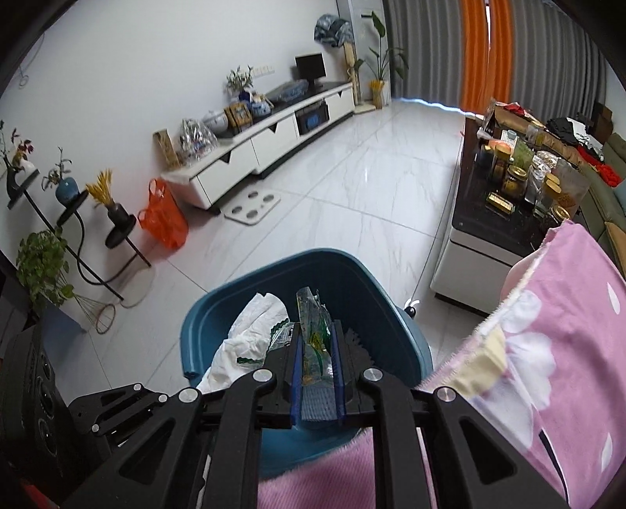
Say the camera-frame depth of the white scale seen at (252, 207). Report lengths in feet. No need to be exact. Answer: About 5 ft
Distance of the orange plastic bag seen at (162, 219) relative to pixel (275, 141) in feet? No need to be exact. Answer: About 3 ft
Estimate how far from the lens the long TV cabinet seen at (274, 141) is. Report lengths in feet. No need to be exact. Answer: About 5 ft
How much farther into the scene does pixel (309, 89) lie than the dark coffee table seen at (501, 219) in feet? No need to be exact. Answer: About 4 ft
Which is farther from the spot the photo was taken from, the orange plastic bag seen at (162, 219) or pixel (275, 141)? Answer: Pixel (275, 141)
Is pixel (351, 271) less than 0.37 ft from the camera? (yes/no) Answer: No
